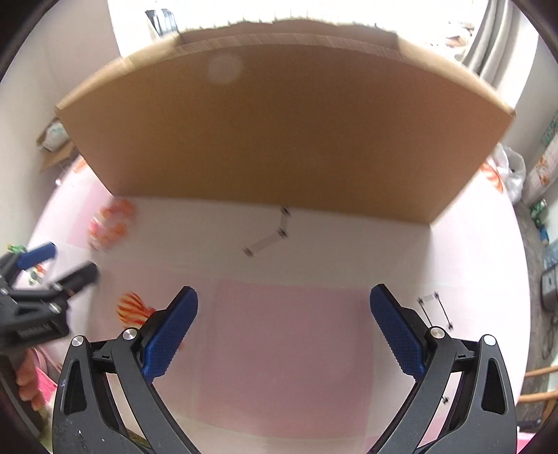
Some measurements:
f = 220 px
the spot at <441, 277> range from camera	15.0 cm
depth offset the spot at <265, 369> relative to the spot at <419, 358>	6.5 cm
farther item, the spot at <213, 317> vs the spot at <352, 225>	the spot at <352, 225>
the spot at <359, 397> camera range	10.9 cm
